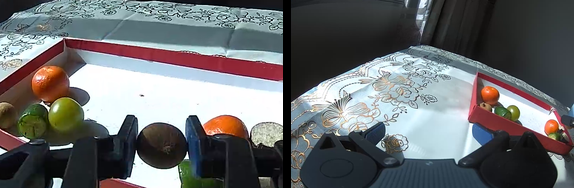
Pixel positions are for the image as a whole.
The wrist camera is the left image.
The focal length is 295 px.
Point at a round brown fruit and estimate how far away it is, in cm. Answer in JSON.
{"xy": [161, 145], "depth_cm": 11.4}
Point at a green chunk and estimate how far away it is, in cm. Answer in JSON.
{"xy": [200, 185], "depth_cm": 18.5}
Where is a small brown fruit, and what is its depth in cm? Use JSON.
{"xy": [2, 114], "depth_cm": 26.3}
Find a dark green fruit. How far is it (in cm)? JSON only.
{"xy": [33, 120], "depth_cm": 25.3}
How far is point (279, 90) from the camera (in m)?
0.31
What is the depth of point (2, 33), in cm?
53.3
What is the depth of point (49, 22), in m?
0.56
